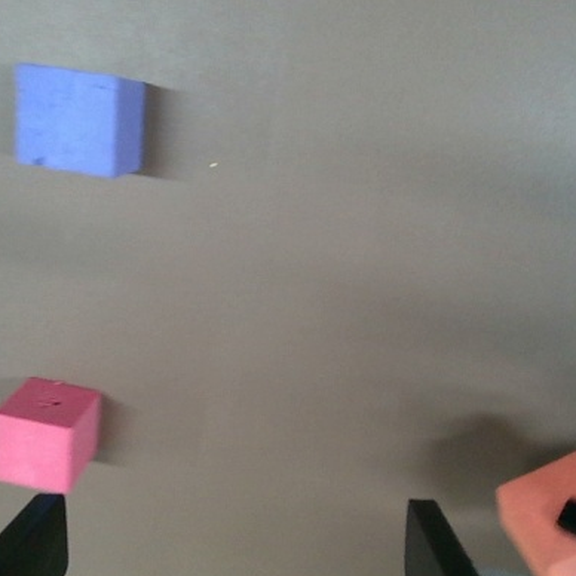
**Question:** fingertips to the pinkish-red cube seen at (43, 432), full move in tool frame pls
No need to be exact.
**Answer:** The TCP reaches the pinkish-red cube seen at (43, 432) after a tool-frame translation of 158 mm to the left, 47 mm down and 251 mm forward.

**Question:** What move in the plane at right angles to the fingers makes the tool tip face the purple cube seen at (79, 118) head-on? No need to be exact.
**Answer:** Just 106 mm to the left and 163 mm up.

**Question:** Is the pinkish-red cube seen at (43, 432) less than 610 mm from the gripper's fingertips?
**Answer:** Yes

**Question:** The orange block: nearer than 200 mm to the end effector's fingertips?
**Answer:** No

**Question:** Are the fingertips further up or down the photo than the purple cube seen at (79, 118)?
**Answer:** The fingertips are further down in the photo.

